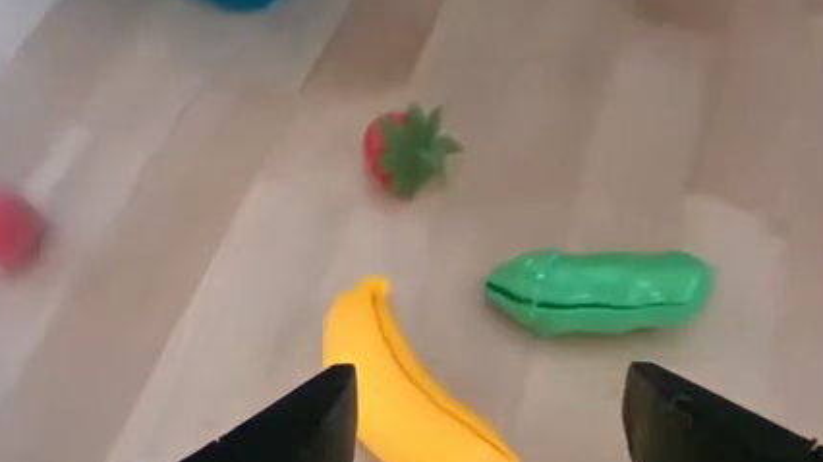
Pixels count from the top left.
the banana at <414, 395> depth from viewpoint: 20.9cm
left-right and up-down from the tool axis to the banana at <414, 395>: left 1.3cm; down 4.9cm
